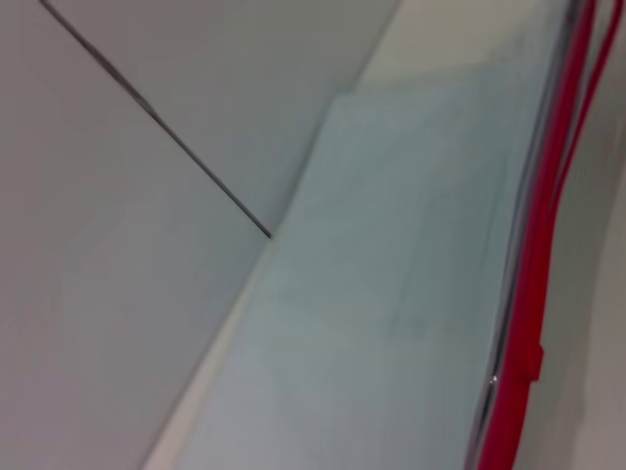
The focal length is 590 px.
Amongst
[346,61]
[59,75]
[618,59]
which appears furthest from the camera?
[346,61]

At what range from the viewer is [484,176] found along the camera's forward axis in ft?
1.125

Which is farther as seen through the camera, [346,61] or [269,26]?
[346,61]

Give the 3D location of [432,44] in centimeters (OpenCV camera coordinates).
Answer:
(9.6, -14.7, 45.5)

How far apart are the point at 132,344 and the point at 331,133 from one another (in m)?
0.212

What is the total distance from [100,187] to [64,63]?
64mm

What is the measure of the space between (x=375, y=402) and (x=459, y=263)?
0.085m

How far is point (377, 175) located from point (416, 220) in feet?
0.189

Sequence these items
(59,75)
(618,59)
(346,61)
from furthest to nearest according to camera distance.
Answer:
(346,61) > (618,59) > (59,75)

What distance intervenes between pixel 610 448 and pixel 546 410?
29 millimetres

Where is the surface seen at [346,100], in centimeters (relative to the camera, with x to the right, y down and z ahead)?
(3.1, -10.6, 46.2)

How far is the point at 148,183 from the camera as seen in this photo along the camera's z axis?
34.0 cm

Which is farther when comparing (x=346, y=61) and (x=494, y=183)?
(x=346, y=61)

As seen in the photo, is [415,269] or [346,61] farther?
[346,61]

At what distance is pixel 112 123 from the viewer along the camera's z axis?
319 mm

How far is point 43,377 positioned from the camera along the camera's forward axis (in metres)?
0.310

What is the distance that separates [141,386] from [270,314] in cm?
8.8

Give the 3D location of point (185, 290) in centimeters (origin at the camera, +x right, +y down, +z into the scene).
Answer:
(-7.5, 3.3, 37.0)

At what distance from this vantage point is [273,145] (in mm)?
411

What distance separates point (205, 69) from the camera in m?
0.359

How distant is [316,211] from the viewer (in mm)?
415

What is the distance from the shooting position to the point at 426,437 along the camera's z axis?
273 mm

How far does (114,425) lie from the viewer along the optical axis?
0.345 m
